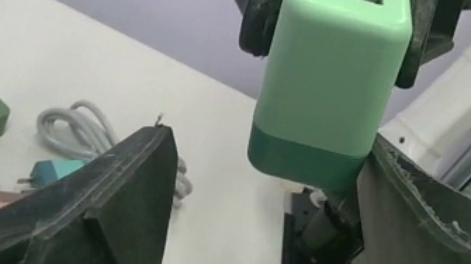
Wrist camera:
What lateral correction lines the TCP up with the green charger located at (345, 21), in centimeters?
1.7 centimeters right

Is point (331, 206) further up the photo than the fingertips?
no

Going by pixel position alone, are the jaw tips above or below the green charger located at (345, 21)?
below

